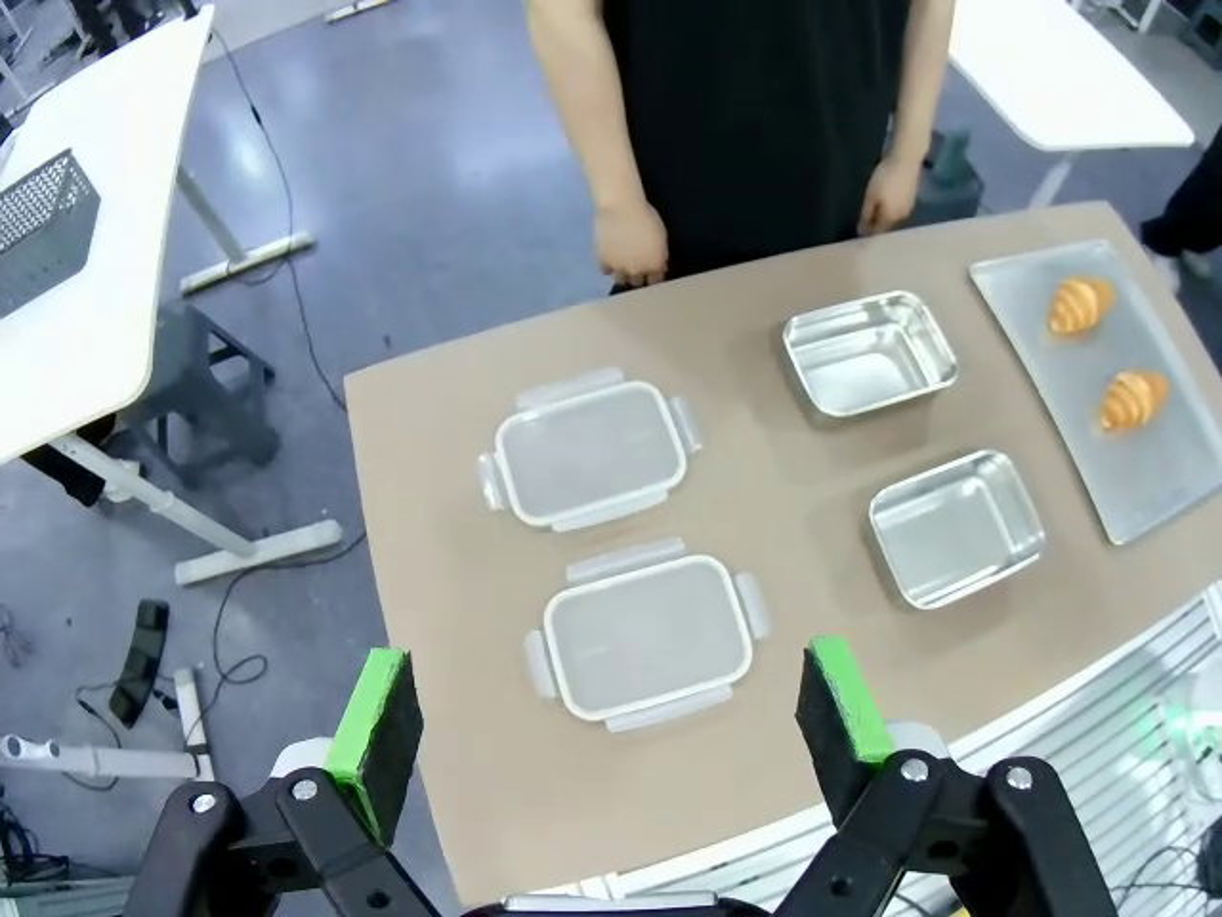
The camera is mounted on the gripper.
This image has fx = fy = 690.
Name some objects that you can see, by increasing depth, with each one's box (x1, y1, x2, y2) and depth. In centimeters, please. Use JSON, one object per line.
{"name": "clear plastic lid", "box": [544, 556, 752, 720], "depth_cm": 65.7}
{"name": "silver metal container", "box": [869, 451, 1046, 609], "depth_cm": 68.5}
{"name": "croissant", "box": [1100, 371, 1170, 432], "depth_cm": 69.8}
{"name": "gray tray", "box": [970, 241, 1222, 544], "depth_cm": 69.9}
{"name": "white table", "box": [556, 585, 1222, 915], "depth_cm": 71.6}
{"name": "clear plastic lid", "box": [496, 382, 687, 527], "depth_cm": 72.9}
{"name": "croissant", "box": [1048, 277, 1115, 334], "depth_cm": 74.8}
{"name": "silver metal container", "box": [783, 290, 959, 418], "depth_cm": 77.0}
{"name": "white table", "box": [0, 6, 342, 585], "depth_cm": 83.3}
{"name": "white table", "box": [951, 0, 1193, 206], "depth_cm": 100.2}
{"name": "gray stool", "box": [120, 302, 279, 489], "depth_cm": 137.1}

